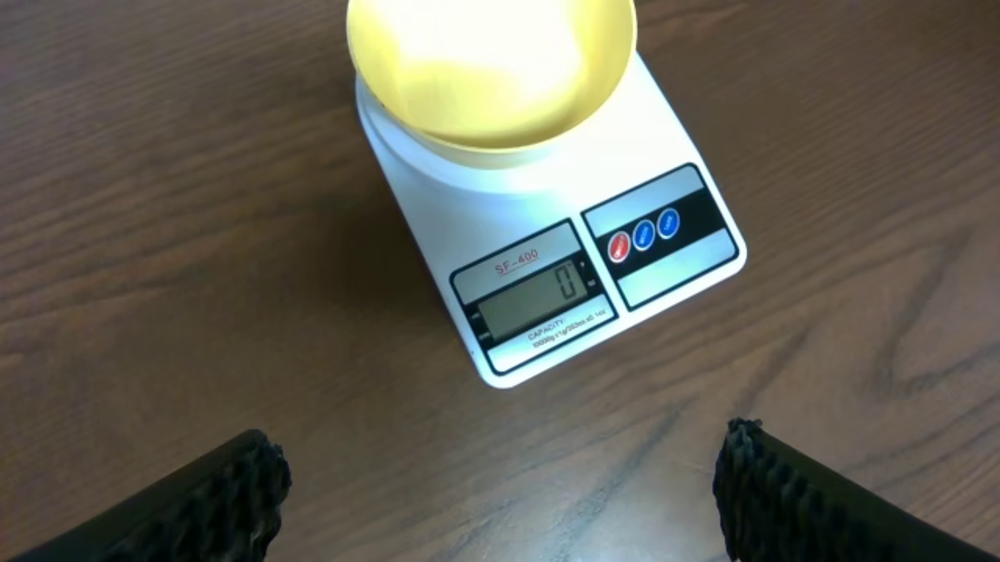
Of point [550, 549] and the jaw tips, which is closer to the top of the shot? The jaw tips are closer to the top edge than point [550, 549].
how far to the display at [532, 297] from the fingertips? 16 centimetres, roughly.
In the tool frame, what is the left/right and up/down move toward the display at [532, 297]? It's 1 centimetre right and 4 centimetres down.
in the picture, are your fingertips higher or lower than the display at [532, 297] The fingertips are lower in the picture.
